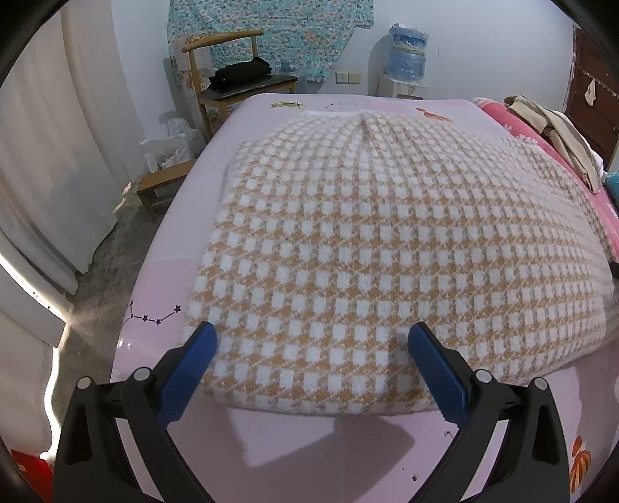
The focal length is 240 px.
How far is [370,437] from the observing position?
0.340ft

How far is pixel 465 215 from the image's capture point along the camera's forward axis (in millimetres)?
122

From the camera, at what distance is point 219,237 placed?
13.1cm

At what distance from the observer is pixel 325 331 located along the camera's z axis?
0.380ft

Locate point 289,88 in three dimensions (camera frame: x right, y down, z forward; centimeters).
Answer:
(-9.9, -78.8, 87.3)

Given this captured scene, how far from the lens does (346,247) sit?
132mm

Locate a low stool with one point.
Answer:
(164,176)

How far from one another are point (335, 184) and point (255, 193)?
5.3cm

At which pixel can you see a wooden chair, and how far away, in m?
(224, 94), 0.765 m

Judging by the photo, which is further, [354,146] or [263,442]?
[354,146]

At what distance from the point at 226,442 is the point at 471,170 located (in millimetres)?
239

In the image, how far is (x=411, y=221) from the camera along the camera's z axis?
0.425 ft

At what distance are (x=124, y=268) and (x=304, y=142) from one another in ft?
3.255

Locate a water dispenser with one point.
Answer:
[406,58]

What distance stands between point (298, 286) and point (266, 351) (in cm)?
3.9

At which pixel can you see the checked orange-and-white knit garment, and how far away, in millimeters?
(387, 248), 128 millimeters

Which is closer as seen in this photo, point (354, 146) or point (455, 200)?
point (455, 200)

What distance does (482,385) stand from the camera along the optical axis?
0.183ft

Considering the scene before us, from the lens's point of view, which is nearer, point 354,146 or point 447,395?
point 447,395

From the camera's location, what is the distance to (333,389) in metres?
0.099

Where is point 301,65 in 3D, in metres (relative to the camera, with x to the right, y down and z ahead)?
(-0.060, -1.262, 1.151)
